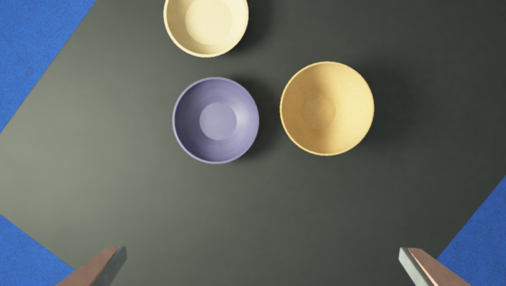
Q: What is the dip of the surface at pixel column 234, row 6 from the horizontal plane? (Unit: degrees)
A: 39
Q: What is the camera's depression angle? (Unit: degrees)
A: 87
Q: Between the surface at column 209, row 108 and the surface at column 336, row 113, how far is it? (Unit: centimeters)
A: 15.2
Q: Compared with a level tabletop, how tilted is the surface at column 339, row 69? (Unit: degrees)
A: 73
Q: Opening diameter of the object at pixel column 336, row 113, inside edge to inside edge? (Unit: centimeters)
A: 9.5
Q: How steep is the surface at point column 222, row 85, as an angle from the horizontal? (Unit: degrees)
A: 49
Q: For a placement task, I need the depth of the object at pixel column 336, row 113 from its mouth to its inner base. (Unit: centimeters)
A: 4.7
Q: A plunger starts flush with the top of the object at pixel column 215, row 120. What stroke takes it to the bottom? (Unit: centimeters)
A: 2.4
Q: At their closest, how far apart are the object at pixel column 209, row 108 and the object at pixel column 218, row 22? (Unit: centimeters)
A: 2.3
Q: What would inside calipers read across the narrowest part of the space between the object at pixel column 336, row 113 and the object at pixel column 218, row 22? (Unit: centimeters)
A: 7.5
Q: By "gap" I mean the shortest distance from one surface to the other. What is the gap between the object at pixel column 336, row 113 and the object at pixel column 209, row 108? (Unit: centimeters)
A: 2.9
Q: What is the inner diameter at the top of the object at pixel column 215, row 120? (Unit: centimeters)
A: 9.4
